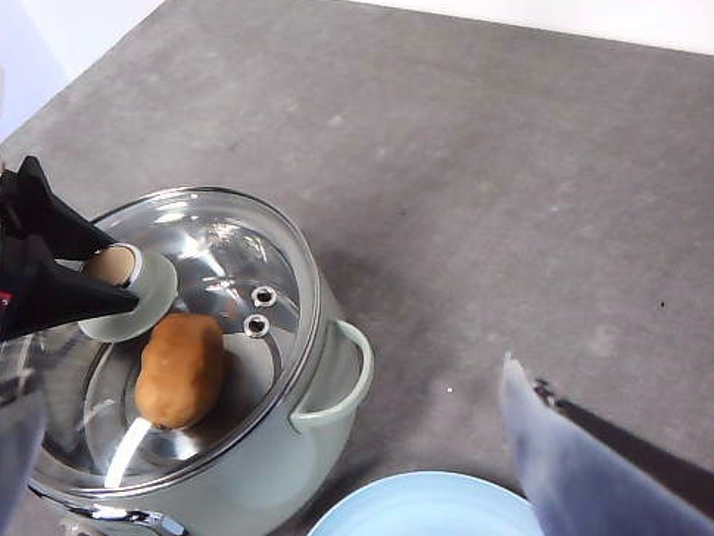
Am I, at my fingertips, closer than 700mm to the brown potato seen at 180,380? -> yes
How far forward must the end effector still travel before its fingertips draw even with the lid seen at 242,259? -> 367mm
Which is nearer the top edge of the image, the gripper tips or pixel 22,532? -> the gripper tips
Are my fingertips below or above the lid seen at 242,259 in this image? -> below
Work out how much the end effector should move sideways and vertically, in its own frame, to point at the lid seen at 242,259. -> 27mm to the left, then 113mm down
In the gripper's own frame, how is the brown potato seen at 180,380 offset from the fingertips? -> 67mm to the left, then 170mm down, then 282mm forward
